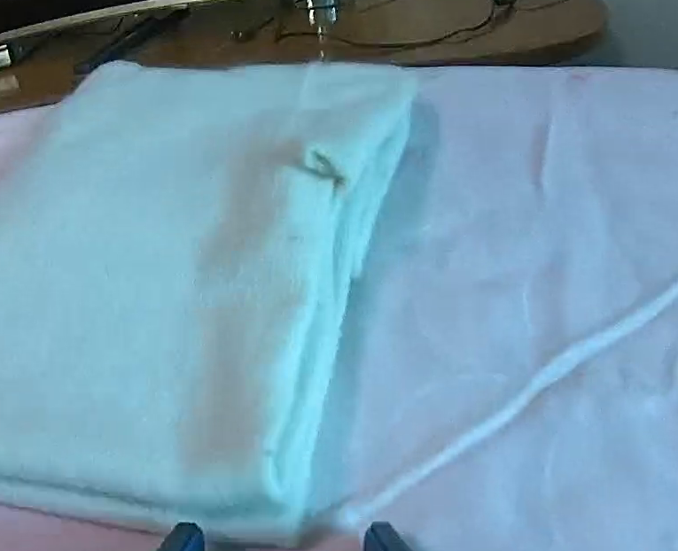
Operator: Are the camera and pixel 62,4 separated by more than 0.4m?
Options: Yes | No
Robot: Yes
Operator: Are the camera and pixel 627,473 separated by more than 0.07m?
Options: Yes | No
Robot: Yes
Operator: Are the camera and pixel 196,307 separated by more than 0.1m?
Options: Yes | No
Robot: Yes
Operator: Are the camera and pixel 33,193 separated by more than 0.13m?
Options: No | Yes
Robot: Yes
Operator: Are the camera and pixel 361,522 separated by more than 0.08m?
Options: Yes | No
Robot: Yes
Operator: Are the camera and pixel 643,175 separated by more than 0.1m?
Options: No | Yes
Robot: Yes
